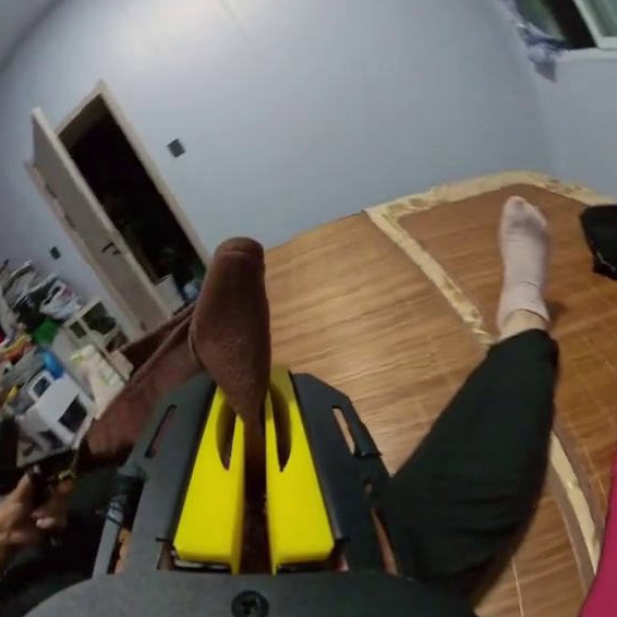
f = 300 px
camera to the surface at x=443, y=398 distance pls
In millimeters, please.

~537 millimeters.

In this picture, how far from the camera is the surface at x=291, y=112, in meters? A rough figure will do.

~2.15 meters.

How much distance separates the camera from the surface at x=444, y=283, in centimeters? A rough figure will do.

~87 centimeters.

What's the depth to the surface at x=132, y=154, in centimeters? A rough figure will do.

~247 centimeters.

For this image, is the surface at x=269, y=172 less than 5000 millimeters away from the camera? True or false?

True.

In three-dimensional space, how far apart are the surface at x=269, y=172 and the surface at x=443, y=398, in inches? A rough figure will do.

~91 inches.

